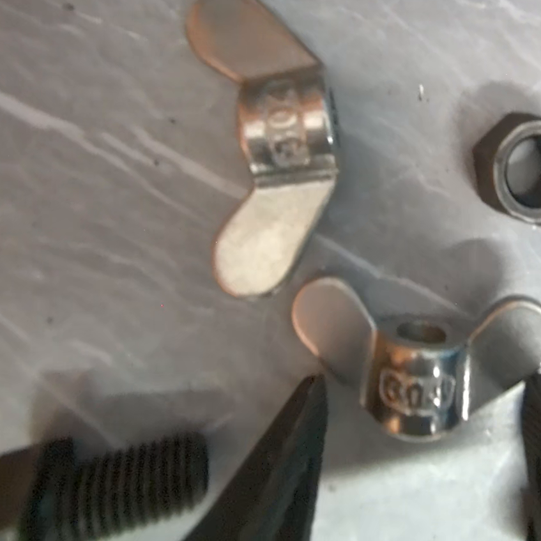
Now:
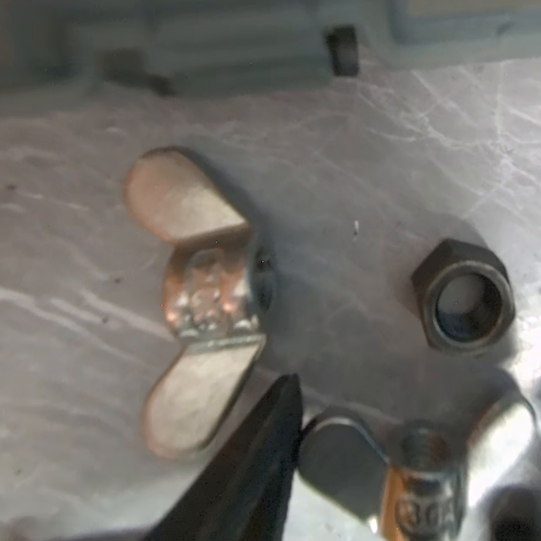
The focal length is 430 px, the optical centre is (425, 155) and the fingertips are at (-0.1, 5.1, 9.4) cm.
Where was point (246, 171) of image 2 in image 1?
[313, 20]
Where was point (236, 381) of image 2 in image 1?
[311, 219]
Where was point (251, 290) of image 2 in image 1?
[328, 125]
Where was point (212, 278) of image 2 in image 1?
[288, 103]
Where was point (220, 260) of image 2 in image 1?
[295, 90]
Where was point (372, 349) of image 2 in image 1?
[427, 223]
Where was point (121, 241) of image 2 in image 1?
[180, 79]
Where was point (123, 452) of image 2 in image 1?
[164, 308]
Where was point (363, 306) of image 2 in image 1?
[422, 176]
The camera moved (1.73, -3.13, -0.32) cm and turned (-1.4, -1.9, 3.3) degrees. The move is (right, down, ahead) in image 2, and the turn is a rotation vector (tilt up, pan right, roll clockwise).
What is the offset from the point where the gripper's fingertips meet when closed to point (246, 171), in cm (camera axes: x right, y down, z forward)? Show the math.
Same point in image 1: (313, 20)
Lens distortion: small
Without the rotation = (313, 20) rotated by (1.4, 1.9, -3.3) degrees = (319, 16)
Disparity in y = 16 - 171 = -155 px
Pixels from centre = 16 - 155 = -139 px
Depth = (focal length * move down - pixels from centre * move ahead) / disparity = (430 * (-3.13) - (-139) * (-0.32)) / (-155) = (-1345.9 - 44.48) / (-155) = -1390.38 / (-155) = 9.0 cm
Right of the camera = (x - centre x) * depth / focal length = (246 - 425) * 9.0 / 430 = -3.7 cm
Down from the camera = (y - centre y) * depth / focal length = (171 - 155) * 9.0 / 430 = 0.3 cm
Offset = (right, down, depth) - fingertips = (-3.7, 0.3, 9.0) - (-0.1, 5.1, 9.4) = (-3.6, -4.8, -0.4) cm
Is that point where the fingertips would close? no
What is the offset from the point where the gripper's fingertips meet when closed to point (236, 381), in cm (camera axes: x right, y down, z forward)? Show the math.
Same point in image 1: (311, 219)
Lens distortion: small
Without the rotation = (311, 219) rotated by (1.4, 1.9, -3.3) degrees = (330, 214)
Disparity in y = 214 - 381 = -167 px
Pixels from centre = 214 - 155 = 59 px
Depth = (focal length * move down - pixels from centre * move ahead) / disparity = (430 * (-3.13) - 59 * (-0.32)) / (-167) = (-1345.9 - (-18.88)) / (-167) = -1327.02 / (-167) = 7.9 cm
Right of the camera ≈ -3.5 cm
Down from the camera ≈ 3.9 cm
Offset = (right, down, depth) - fingertips = (-3.5, 3.9, 7.9) - (-0.1, 5.1, 9.4) = (-3.4, -1.2, -1.5) cm
Is that point where the fingertips would close? maybe
